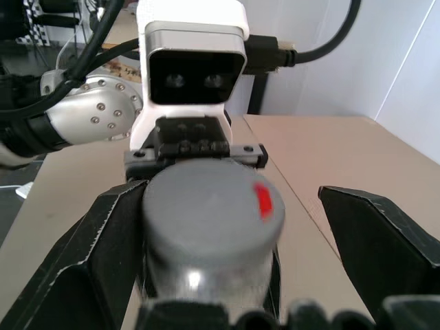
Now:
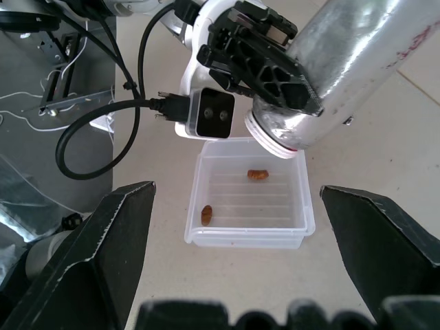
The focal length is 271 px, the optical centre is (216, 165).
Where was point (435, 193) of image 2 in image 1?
out of view
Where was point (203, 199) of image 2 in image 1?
out of view
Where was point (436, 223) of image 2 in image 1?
out of view
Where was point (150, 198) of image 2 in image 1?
on the gripper
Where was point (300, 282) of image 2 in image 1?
out of view
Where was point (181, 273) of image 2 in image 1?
out of view
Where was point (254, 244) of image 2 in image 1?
out of view
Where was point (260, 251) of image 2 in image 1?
out of view
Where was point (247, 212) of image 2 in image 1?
out of view
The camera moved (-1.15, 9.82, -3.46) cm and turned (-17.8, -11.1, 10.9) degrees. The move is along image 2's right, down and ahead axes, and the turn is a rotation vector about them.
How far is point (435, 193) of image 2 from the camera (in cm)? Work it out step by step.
In image 1: out of view, so can't triangulate
Estimated depth: about 25.6 cm
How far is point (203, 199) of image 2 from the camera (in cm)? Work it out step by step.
In image 1: out of view, so can't triangulate
Estimated depth: about 27.6 cm
